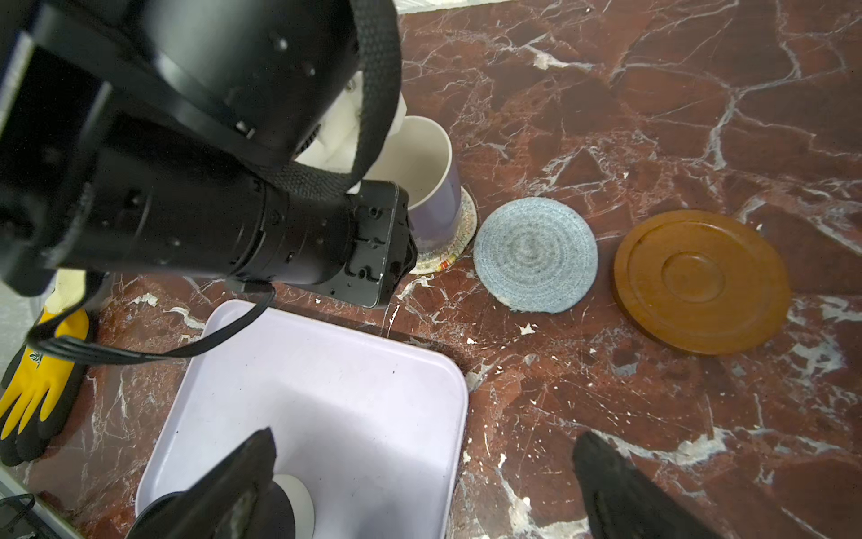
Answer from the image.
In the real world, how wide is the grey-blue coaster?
Somewhere near 4.2 inches.
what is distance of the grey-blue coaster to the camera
Maybe 11.0 inches.
